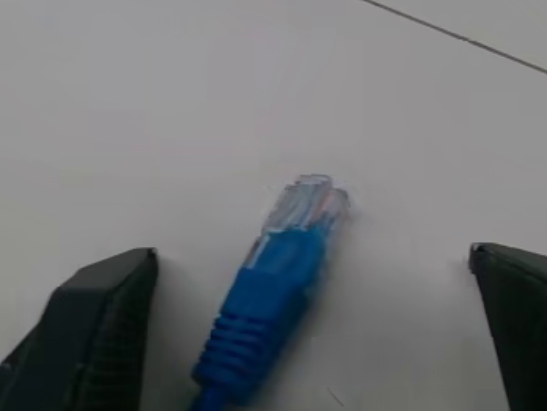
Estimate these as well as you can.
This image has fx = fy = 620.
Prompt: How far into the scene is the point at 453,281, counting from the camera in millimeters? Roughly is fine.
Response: Somewhere near 112 mm.

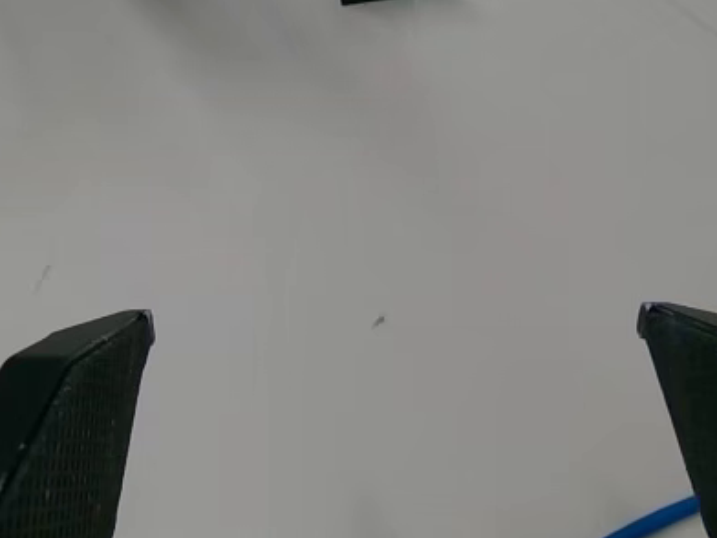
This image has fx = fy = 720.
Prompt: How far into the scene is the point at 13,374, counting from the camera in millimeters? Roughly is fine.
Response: Somewhere near 72 mm.

